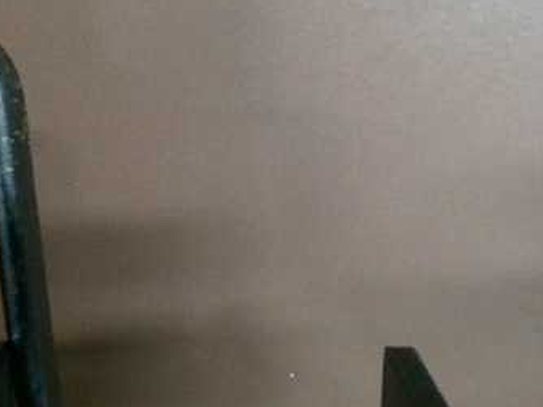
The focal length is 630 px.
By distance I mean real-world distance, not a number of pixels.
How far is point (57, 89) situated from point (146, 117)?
4.4 centimetres

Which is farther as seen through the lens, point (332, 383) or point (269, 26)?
point (332, 383)

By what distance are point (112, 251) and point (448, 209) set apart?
0.158 metres

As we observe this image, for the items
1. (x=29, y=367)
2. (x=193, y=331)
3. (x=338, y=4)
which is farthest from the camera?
(x=193, y=331)

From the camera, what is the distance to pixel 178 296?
0.982ft

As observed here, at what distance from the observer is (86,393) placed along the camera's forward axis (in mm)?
306

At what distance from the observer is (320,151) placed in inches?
11.44

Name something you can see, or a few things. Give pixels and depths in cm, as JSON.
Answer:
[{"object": "black U-shaped handle", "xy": [8, 222], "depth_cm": 13.6}]

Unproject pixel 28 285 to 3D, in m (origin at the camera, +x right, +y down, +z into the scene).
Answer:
(-0.055, 0.018, 0.140)

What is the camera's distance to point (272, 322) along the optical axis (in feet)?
0.990

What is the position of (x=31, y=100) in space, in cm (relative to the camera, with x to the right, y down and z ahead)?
(-11.3, -4.8, 28.5)

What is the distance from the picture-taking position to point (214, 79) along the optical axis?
0.285 meters

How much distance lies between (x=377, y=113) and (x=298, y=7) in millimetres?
61

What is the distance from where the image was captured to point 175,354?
30.3cm

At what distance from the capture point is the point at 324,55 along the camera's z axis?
0.934 feet

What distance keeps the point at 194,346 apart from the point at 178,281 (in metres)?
0.032

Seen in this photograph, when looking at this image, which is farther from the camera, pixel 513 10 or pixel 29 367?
pixel 513 10

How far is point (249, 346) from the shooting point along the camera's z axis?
303 mm
